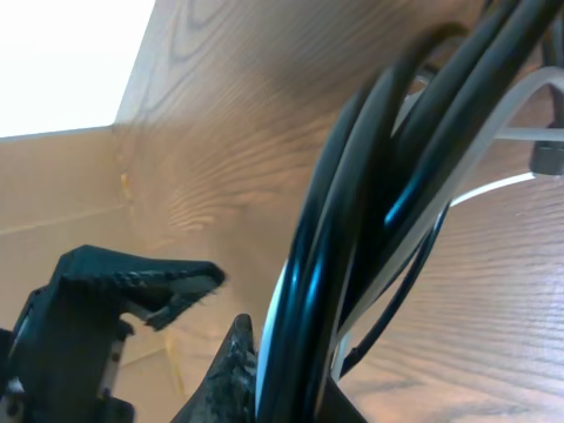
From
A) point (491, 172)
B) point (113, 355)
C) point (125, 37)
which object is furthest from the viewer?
point (125, 37)

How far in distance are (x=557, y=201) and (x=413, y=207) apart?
0.174 meters

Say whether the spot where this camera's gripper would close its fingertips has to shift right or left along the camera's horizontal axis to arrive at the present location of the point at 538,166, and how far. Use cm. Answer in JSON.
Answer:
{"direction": "right", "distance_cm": 13.6}

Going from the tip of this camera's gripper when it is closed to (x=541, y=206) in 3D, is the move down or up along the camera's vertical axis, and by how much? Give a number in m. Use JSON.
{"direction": "up", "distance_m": 0.037}

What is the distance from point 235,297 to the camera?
557 mm

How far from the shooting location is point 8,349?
0.166 metres

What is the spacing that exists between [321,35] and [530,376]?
0.272 meters

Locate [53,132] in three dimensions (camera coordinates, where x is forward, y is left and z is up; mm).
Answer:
(922, 577, 200)

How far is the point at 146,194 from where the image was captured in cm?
84.0

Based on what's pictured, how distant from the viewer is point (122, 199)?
3.227 ft

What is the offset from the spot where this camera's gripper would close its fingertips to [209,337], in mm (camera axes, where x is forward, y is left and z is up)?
(601, 128, -198)

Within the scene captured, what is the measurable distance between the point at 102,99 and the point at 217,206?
49.0 centimetres

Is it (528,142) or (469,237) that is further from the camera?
(469,237)

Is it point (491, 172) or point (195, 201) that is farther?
point (195, 201)

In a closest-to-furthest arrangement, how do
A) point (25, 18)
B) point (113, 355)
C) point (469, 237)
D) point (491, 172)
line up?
point (113, 355), point (491, 172), point (469, 237), point (25, 18)

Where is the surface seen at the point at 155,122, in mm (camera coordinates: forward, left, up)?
(678, 230, 161)

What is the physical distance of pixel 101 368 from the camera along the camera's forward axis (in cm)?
19.1

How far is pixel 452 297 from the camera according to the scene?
26.2 cm

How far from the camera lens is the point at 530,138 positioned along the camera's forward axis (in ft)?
0.647

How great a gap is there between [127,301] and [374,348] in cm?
22.4

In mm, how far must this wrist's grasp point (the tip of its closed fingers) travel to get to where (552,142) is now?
180

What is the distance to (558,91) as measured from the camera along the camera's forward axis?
184 millimetres

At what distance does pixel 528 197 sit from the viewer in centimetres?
21.0

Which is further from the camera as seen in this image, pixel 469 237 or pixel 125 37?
pixel 125 37

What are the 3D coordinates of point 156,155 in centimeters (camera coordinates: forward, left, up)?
(71.4, 24.0, 10.6)

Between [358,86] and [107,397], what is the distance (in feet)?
0.842

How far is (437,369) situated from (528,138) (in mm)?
177
